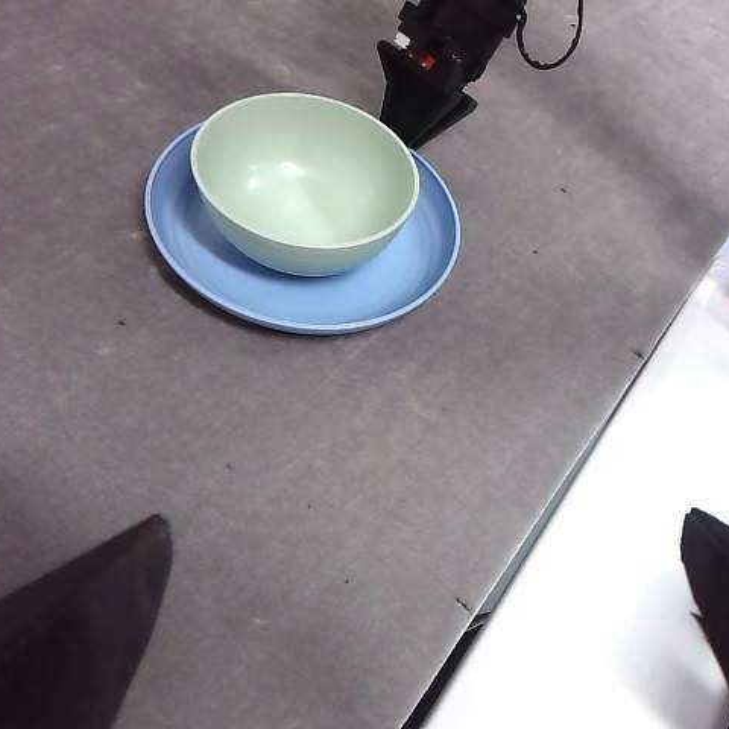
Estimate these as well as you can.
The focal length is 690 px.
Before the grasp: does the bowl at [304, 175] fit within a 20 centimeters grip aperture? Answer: Yes
